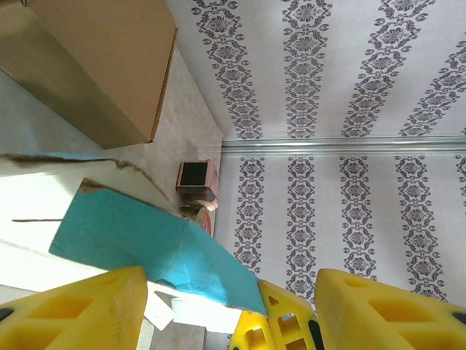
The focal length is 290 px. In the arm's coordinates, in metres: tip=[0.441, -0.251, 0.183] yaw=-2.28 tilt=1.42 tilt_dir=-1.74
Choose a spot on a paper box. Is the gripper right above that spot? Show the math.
Paper box: at (96, 213)
Where the gripper would land: (220, 281)
Error right in the picture: about -0.017 m
Error up in the picture: about 0.023 m
Picture right, in the arm's axes = (cos(yaw), sin(yaw)) = (cos(-2.28), sin(-2.28)) = (-0.651, -0.759)
Picture up, in the arm's axes = (-sin(yaw), cos(yaw)) = (0.759, -0.651)
Move = error right * picture right + error up * picture up = -0.017 * (-0.651, -0.759) + 0.023 * (0.759, -0.651) = (0.029, -0.002) m
Goal = tip + move = (0.441, -0.251) + (0.029, -0.002) = (0.470, -0.253) m
Distance to move = sqrt(0.029^2 + (-0.002)^2) = 0.029 m
Lined up (within 0.02 m)? 0.029 >= 0.02, so no
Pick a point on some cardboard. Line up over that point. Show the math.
Cardboard: at (92, 58)
Where the gripper would land: (220, 281)
Error right in the picture: about 0.072 m, ignoring height (the point only appears left of the landing spot because of the viewpoint)
Error up in the picture: about 0.121 m
Picture right, in the arm's axes = (cos(yaw), sin(yaw)) = (cos(-2.28), sin(-2.28)) = (-0.651, -0.759)
Picture up, in the arm's axes = (-sin(yaw), cos(yaw)) = (0.759, -0.651)
Move = error right * picture right + error up * picture up = 0.072 * (-0.651, -0.759) + 0.121 * (0.759, -0.651) = (0.045, -0.133) m
Goal = tip + move = (0.441, -0.251) + (0.045, -0.133) = (0.486, -0.384) m
Distance to move = sqrt(0.045^2 + (-0.133)^2) = 0.140 m
Lined up already (within 0.02 m)? 0.140 >= 0.02, so no
